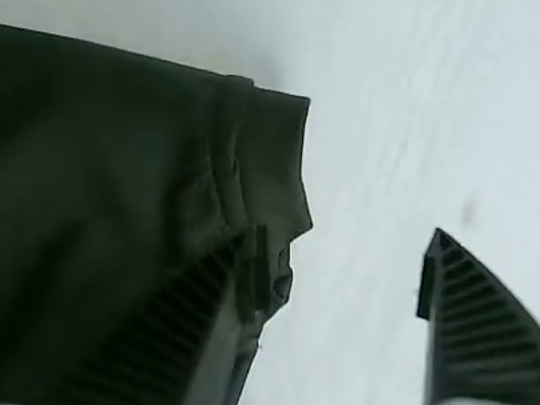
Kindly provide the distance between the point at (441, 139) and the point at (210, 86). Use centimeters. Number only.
7.7

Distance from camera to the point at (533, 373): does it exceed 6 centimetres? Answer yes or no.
Yes

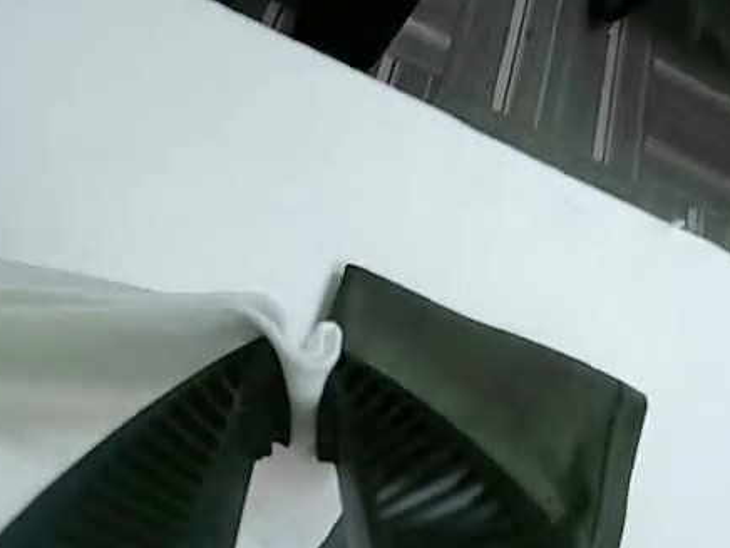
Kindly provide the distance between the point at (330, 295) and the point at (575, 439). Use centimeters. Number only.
15.3

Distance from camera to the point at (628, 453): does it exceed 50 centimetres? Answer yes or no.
No

